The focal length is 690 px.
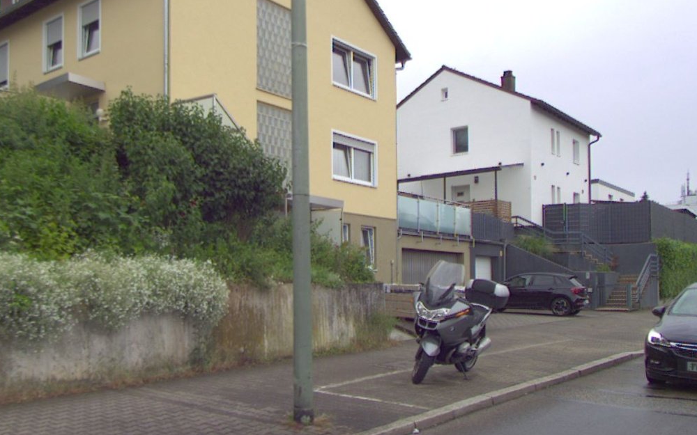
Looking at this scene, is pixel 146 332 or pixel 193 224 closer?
pixel 146 332

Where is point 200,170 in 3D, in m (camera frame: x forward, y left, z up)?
(11.32, 2.46, 0.75)

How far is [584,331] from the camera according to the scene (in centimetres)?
1765

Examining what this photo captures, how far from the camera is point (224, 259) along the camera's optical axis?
1045cm

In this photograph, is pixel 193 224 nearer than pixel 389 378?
No

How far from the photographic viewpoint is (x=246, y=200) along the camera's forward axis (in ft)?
39.5

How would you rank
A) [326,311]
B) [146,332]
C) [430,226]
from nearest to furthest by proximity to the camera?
[146,332]
[326,311]
[430,226]

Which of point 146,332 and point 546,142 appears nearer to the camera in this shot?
point 146,332

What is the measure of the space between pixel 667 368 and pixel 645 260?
84.6ft

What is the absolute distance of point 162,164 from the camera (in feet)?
34.7

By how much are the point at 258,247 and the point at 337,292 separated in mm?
2180

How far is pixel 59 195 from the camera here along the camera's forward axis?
9.23 meters

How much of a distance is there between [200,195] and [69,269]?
9.95 ft

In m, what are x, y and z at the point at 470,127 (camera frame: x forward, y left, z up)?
(36.32, -5.99, 4.30)

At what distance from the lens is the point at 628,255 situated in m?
34.2

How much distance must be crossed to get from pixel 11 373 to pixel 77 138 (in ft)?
15.4

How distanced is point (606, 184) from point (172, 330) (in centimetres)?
5139

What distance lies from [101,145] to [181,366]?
14.5 ft

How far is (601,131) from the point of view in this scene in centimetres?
4157

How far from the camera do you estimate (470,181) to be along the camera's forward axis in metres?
36.2

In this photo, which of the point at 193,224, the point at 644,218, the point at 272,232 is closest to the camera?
the point at 193,224

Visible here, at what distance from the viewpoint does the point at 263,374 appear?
9251 mm

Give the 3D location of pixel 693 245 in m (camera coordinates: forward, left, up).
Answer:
(36.32, -16.56, -1.42)
